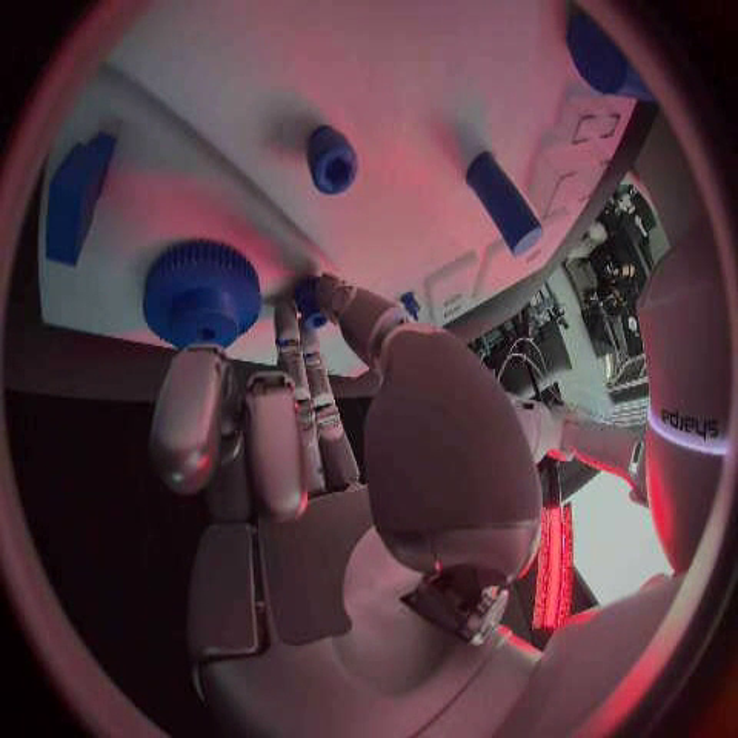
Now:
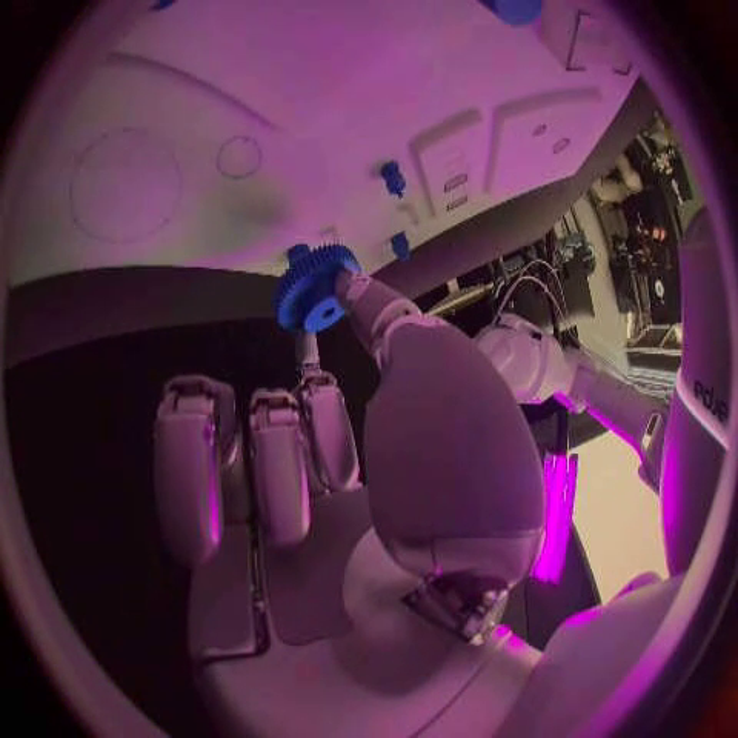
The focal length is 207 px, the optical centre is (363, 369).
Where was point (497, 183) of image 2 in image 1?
[483, 291]
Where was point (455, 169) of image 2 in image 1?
[453, 292]
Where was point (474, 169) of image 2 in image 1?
[467, 288]
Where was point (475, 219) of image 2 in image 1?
[464, 315]
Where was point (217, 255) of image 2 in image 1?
[263, 358]
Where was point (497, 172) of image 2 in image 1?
[484, 285]
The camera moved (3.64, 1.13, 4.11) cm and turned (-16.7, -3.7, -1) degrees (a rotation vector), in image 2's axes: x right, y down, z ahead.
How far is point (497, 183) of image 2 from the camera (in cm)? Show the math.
Match in image 1: (483, 291)
Lens distortion: too large to triangulate
Estimated depth ≈ 15.9 cm
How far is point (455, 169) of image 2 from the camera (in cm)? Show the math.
Match in image 1: (453, 292)
Lens distortion: too large to triangulate
Estimated depth ≈ 13.2 cm
